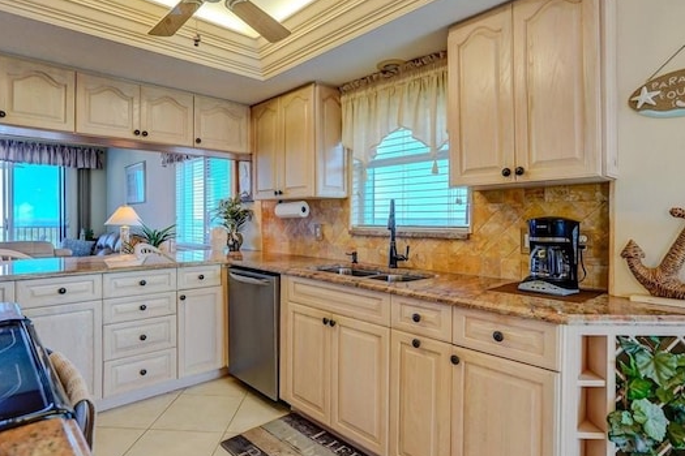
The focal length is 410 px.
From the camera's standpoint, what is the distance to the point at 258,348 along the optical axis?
272cm

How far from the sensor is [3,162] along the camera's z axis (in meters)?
6.71

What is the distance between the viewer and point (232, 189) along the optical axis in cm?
396

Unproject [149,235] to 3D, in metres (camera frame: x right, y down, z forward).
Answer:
(-1.90, 0.07, 3.94)

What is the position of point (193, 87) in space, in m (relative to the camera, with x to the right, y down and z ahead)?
(-1.12, -1.05, 3.00)

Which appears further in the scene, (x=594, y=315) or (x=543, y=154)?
(x=543, y=154)

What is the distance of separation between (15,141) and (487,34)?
7.86 m

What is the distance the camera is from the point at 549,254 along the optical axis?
6.19 ft

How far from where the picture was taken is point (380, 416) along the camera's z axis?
2005 mm

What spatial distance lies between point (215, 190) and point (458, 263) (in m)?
3.15

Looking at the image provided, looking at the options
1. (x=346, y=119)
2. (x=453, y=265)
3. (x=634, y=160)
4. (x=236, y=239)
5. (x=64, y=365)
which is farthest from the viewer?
(x=236, y=239)

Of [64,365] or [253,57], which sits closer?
[64,365]

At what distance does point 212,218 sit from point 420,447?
11.5 ft

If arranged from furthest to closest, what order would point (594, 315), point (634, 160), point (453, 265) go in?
point (453, 265)
point (634, 160)
point (594, 315)

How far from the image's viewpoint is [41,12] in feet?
6.26

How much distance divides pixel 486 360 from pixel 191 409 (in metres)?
1.92

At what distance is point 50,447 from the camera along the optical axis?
53 centimetres

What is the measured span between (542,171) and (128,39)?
2227 millimetres

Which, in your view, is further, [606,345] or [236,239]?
[236,239]

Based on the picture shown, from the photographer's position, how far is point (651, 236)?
5.66 feet

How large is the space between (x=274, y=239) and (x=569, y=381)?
2.70m

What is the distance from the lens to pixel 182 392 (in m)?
2.83

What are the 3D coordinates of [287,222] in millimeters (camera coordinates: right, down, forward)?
(-492, -54, 3604)
